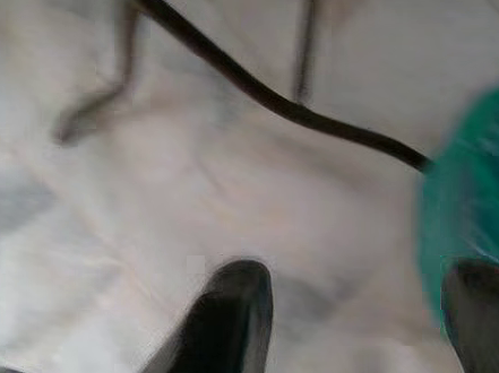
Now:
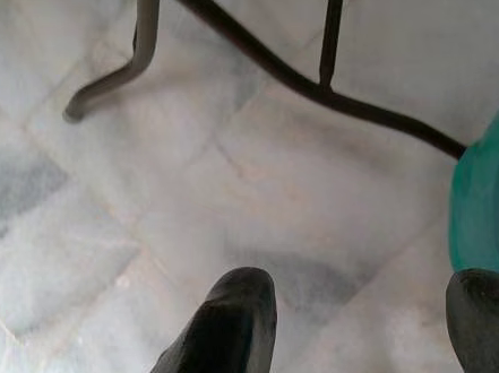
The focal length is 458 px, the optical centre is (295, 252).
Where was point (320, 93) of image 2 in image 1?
[297, 111]
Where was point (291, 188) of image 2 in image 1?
[271, 206]
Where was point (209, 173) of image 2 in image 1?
[192, 193]
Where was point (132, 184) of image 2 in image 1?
[117, 205]
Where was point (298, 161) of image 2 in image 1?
[278, 180]
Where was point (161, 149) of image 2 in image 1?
[145, 171]
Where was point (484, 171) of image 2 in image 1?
[444, 175]
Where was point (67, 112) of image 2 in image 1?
[57, 136]
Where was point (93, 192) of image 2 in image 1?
[78, 213]
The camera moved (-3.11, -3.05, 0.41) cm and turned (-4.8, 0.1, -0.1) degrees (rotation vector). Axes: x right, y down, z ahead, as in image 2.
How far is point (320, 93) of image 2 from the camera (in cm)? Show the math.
In image 1: (297, 111)
Lens distortion: small
Corrected for the turn = (297, 111) rotated by (4.8, -0.1, 0.1) degrees = (297, 68)
Shift in y = 68 - 93 = -25 px
Pixels from centre = 68 - 252 = -184 px
Depth = (focal length × move down - pixels from centre × move ahead) / shift = (458 × (-3.05) - (-184) × 0.41) / (-25) = (-1396.9 - (-75.44)) / (-25) = -1321.46 / (-25) = 52.9 cm
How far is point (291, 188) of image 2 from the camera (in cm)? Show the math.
In image 1: (271, 206)
Lens distortion: small
Corrected for the turn = (271, 206) rotated by (4.8, -0.1, 0.1) degrees = (270, 167)
Shift in x = 270 - 291 = -21 px
Pixels from centre = 270 - 295 = -25 px
Depth = (focal length × move right - pixels from centre × move ahead) / shift = (458 × (-3.11) - (-25) × 0.41) / (-21) = (-1424.38 - (-10.25)) / (-21) = -1414.13 / (-21) = 67.3 cm
